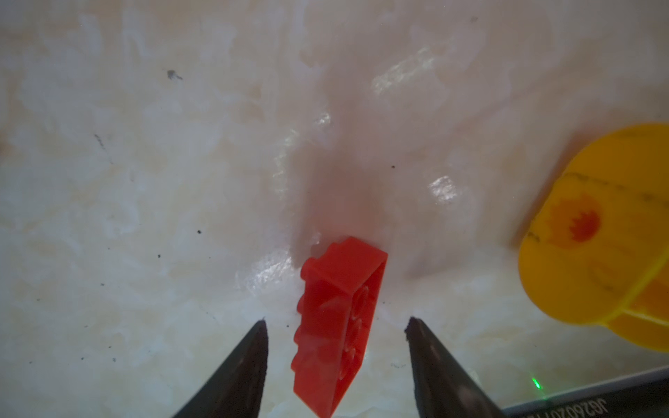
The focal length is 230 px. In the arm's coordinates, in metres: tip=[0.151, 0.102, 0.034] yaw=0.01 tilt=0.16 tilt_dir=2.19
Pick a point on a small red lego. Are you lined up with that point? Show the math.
Small red lego: at (342, 276)
Going straight down, the gripper lands at: (334, 333)
Offset right in the image ≈ 0.003 m
Offset up in the image ≈ 0.025 m
Image right, in the arm's axes = (cos(yaw), sin(yaw)) = (cos(0.01), sin(0.01)) = (1.000, 0.010)
Image up, in the arm's axes = (-sin(yaw), cos(yaw)) = (-0.010, 1.000)
Move = offset right × image right + offset up × image up = 0.003 × (1.000, 0.010) + 0.025 × (-0.010, 1.000) = (0.003, 0.025) m
Goal = tip + move = (0.151, 0.102) + (0.003, 0.025) = (0.154, 0.127) m
Distance to move = √(0.003² + 0.025²) = 0.025 m
Lined up (within 0.02 m)? 0.025 ≥ 0.02, so no
